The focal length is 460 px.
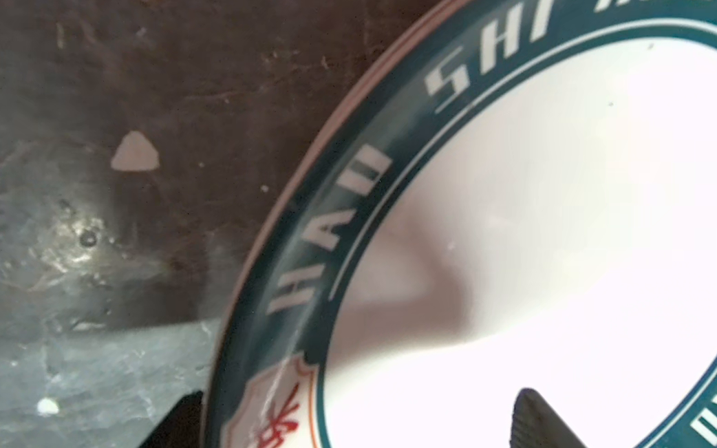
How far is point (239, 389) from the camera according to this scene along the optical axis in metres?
0.085

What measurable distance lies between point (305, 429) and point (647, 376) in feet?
0.361

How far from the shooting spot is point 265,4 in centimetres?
8.8

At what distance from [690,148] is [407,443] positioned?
99 mm

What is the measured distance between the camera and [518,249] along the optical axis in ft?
0.383

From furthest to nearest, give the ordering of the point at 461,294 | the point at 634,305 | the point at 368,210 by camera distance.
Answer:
the point at 634,305 → the point at 461,294 → the point at 368,210

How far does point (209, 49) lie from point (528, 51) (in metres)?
0.062

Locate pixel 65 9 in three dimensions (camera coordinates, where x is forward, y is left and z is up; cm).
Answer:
(7.9, 5.3, 3.6)

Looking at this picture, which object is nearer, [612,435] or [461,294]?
[461,294]

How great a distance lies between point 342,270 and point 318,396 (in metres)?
0.029

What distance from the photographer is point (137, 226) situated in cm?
10.2

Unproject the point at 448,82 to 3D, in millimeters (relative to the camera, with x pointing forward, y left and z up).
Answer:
(78, -15, 23)

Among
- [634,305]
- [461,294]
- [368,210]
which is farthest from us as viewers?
[634,305]

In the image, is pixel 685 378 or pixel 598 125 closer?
pixel 598 125

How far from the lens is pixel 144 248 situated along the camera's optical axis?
10.5cm

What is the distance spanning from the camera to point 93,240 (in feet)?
0.329

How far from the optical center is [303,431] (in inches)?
4.06

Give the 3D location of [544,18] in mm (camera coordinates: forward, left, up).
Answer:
(78, -33, 34)

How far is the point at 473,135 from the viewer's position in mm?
95

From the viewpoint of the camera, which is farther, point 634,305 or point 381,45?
point 634,305

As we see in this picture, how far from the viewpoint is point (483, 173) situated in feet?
0.335

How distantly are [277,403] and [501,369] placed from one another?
0.216 feet
